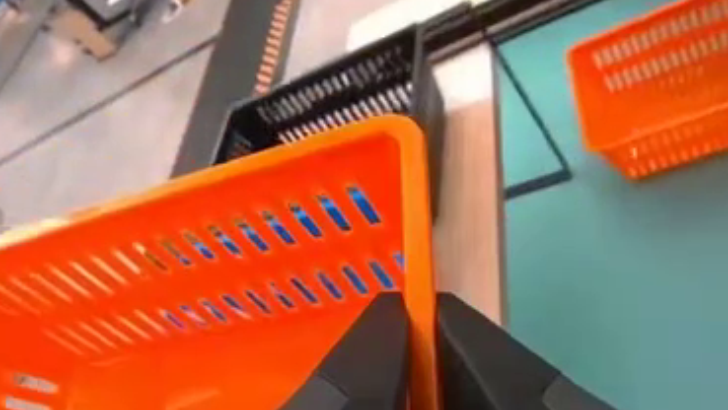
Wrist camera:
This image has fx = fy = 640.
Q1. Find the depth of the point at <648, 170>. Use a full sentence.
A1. The point at <648, 170> sits 44.7 cm from the camera.

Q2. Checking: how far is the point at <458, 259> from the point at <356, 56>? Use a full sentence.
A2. The distance from the point at <458, 259> to the point at <356, 56> is 13.7 cm.

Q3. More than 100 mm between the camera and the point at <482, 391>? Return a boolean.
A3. false

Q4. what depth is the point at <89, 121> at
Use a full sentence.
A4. The z-distance from the camera to the point at <89, 121> is 345.5 cm.

